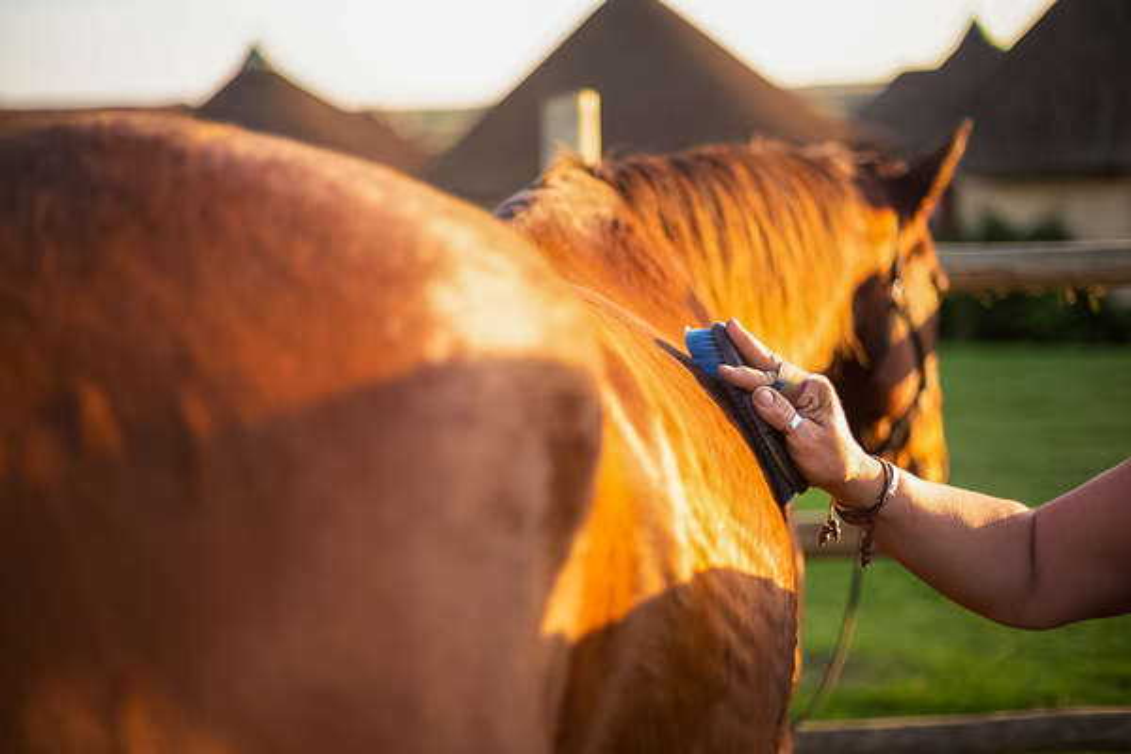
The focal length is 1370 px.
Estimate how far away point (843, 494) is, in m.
1.254
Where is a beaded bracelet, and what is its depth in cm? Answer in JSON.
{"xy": [862, 515], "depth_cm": 127.3}
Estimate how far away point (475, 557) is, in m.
0.899
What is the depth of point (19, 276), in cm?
86.3
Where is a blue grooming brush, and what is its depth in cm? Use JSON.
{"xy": [745, 413], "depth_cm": 124.1}
